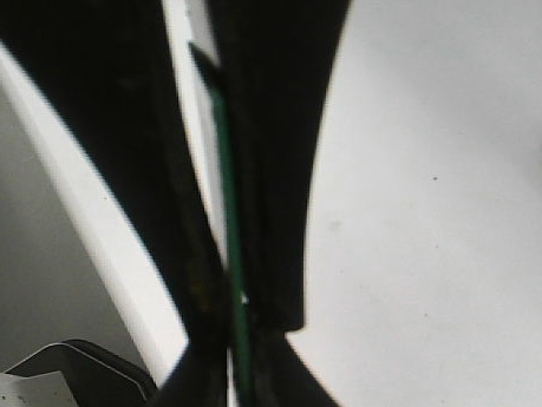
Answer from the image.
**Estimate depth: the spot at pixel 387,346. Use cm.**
26.9 cm

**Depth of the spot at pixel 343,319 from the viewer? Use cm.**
27.4 cm

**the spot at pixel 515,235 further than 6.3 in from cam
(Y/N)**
Y

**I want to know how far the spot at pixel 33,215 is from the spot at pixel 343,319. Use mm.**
1066 mm

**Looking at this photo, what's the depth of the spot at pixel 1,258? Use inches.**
45.8 in

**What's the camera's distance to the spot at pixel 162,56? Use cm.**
7.0 cm

